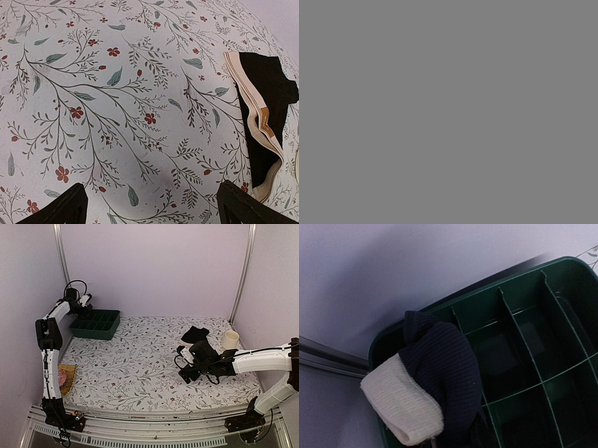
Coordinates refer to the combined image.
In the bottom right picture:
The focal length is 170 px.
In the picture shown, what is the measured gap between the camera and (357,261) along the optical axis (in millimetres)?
122

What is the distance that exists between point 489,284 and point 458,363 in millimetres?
125

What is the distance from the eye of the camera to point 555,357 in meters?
0.203

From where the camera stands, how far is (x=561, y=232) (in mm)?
181

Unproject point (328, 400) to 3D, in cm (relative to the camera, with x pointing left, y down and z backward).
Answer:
(16.7, 9.1, -18.0)

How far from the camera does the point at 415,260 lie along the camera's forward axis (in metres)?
0.151

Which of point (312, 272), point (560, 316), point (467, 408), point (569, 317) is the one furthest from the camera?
point (569, 317)

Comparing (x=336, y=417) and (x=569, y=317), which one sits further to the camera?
(x=569, y=317)

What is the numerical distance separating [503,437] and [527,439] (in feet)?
0.112

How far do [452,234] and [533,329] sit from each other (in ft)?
0.567

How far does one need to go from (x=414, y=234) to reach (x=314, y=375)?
0.216m

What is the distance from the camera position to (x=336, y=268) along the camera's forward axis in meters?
0.117

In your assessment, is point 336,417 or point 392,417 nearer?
point 392,417

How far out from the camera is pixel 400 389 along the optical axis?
0.086 m

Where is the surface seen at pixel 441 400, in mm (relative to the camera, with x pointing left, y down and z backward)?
(4, 34, -85)

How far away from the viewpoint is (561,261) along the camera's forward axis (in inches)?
6.16

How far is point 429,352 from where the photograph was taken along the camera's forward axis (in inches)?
3.63
